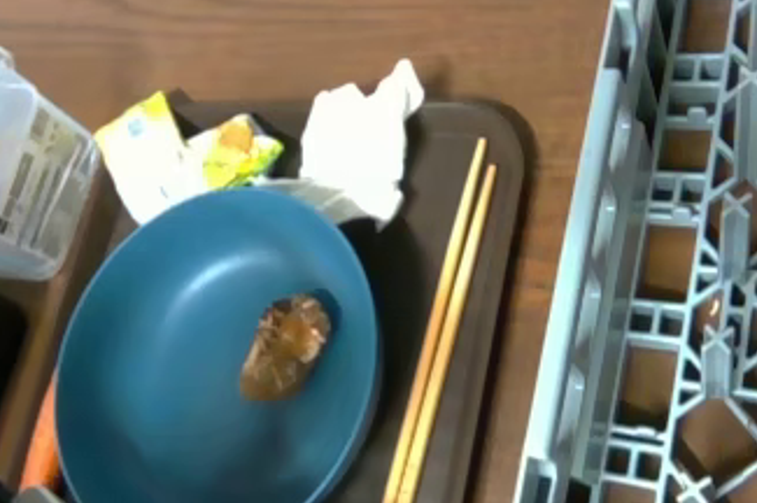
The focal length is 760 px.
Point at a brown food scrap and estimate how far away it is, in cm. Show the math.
Position in the image: (294, 327)
Endpoints: (266, 400), (308, 293)
Size in the image = sqrt((308 - 266)^2 + (400 - 293)^2) = 115 px
Physical size ≈ 6.2 cm
Distance = focal length * physical size / size in the image = 760 * 6.2 / 115 = 41.0 cm
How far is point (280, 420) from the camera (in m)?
0.422
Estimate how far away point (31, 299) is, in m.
0.524
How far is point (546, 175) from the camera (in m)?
0.409
